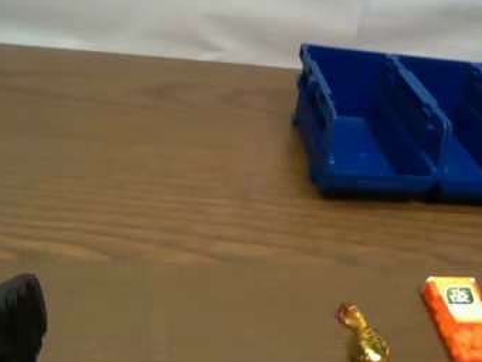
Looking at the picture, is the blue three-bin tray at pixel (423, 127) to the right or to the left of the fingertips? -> right
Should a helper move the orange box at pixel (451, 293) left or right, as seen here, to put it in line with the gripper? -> left
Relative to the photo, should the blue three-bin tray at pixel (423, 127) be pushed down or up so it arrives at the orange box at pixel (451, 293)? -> down
